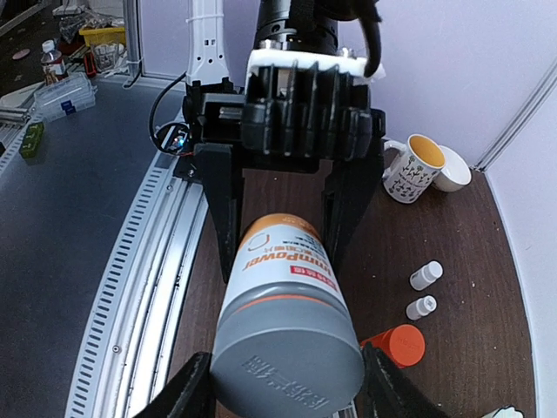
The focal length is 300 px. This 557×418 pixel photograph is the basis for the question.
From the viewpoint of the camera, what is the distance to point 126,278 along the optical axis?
377mm

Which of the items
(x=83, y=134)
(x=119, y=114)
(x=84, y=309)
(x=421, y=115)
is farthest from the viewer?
(x=421, y=115)

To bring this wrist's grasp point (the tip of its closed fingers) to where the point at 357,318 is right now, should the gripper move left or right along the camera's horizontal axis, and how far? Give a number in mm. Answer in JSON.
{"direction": "right", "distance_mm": 112}

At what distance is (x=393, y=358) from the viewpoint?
29.0 centimetres

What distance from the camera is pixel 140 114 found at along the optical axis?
566 millimetres

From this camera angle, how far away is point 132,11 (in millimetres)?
495

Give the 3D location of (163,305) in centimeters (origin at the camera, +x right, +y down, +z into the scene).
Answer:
(-16.6, 13.6, 37.1)

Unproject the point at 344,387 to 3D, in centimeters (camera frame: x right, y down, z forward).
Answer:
(1.9, 5.7, 8.0)

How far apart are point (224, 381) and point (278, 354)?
0.020 m

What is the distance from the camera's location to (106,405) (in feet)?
0.892

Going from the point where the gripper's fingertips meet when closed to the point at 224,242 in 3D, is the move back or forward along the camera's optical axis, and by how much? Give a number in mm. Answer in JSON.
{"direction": "forward", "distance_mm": 62}

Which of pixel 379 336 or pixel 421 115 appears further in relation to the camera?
pixel 421 115

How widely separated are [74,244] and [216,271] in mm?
236

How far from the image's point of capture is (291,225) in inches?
5.69

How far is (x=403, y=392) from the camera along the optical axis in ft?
0.205

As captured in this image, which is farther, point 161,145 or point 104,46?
point 104,46

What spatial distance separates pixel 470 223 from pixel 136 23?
2.947ft

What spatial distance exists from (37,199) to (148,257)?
0.256 m

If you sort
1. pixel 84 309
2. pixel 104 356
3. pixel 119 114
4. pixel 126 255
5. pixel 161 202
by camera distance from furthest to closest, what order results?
pixel 119 114
pixel 161 202
pixel 126 255
pixel 84 309
pixel 104 356

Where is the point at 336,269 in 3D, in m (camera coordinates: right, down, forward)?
(0.030, 0.035, 0.161)

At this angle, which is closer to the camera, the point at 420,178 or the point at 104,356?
the point at 104,356

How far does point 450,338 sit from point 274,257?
0.477 meters

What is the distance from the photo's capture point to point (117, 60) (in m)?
0.634

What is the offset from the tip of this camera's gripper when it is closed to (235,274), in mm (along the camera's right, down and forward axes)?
(-21, -27, 25)

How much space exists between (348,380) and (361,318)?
1.228 ft

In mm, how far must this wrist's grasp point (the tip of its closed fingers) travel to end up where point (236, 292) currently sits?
32

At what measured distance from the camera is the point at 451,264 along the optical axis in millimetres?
514
